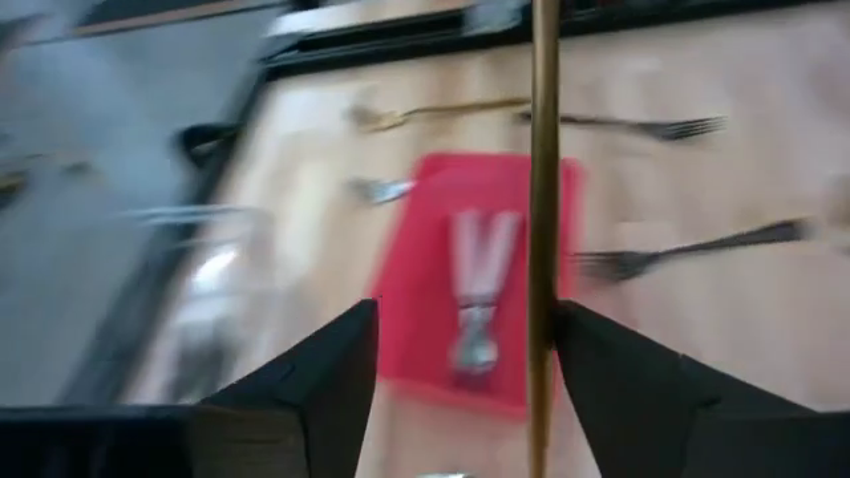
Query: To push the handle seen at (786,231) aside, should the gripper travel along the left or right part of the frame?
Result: right
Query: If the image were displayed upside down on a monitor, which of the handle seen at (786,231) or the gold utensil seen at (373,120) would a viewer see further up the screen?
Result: the handle
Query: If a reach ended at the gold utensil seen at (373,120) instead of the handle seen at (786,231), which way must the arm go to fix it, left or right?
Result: right
